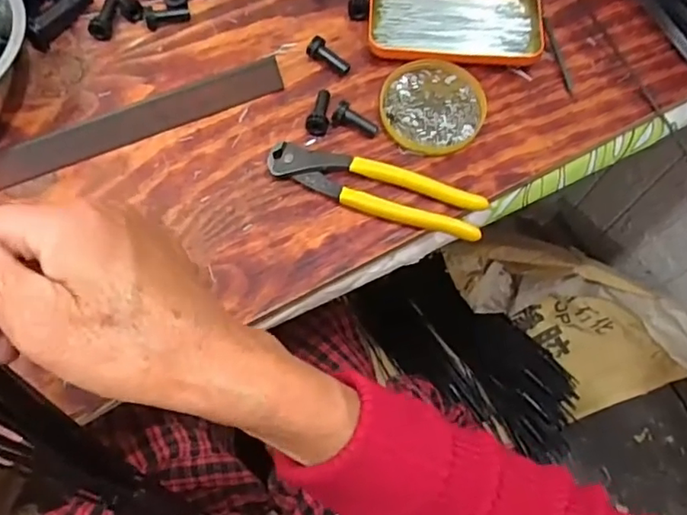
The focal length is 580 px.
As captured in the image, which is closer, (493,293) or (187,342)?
(187,342)

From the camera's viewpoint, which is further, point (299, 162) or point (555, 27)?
point (555, 27)

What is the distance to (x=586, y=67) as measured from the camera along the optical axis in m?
0.507

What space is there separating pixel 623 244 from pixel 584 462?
1.421 ft

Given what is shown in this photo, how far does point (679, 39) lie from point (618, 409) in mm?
811

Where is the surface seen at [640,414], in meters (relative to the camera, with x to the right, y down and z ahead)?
(0.583, 0.307, 1.144)

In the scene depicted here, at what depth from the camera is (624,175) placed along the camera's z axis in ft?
3.670

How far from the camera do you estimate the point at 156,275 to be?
22.3 centimetres

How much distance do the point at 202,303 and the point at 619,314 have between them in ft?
3.415

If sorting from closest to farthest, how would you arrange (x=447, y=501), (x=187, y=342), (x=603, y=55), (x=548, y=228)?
1. (x=187, y=342)
2. (x=447, y=501)
3. (x=603, y=55)
4. (x=548, y=228)

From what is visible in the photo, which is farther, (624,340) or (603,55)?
(624,340)

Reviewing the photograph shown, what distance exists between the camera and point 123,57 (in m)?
0.491

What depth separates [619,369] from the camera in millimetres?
1132

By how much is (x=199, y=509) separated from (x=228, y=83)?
37.5 cm

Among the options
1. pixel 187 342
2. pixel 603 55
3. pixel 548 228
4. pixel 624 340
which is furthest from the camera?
pixel 548 228

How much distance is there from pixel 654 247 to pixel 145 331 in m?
1.114

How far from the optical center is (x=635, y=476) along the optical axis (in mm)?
1059

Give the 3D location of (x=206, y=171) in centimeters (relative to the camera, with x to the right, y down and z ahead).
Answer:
(-10.6, -6.7, 45.1)

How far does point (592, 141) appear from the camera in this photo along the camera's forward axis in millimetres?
475

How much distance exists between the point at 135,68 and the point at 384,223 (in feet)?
0.815

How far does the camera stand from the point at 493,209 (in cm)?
47.5

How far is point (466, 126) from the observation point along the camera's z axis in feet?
1.541

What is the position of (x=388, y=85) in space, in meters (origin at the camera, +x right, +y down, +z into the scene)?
(0.037, -0.141, 0.478)
